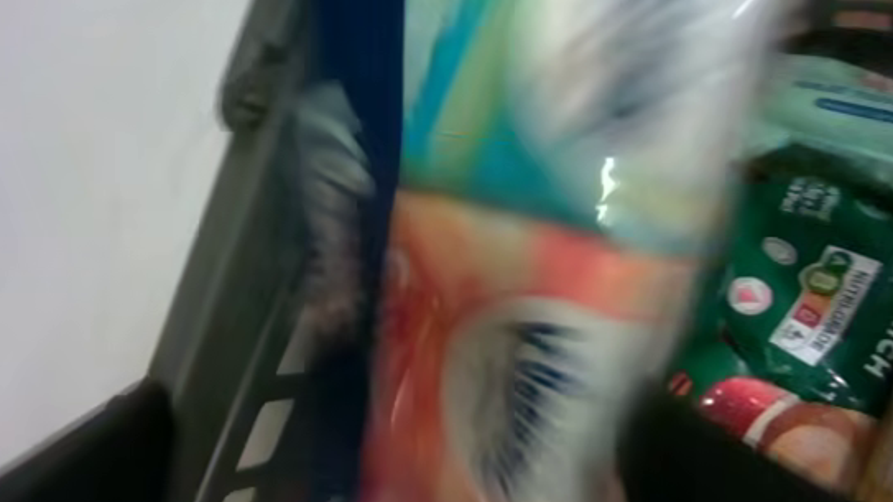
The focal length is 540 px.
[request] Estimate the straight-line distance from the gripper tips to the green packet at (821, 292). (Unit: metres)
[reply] ~0.186 metres
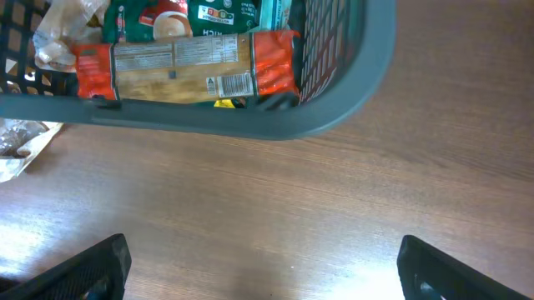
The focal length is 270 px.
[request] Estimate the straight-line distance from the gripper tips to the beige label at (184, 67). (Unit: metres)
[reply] ~0.302 metres
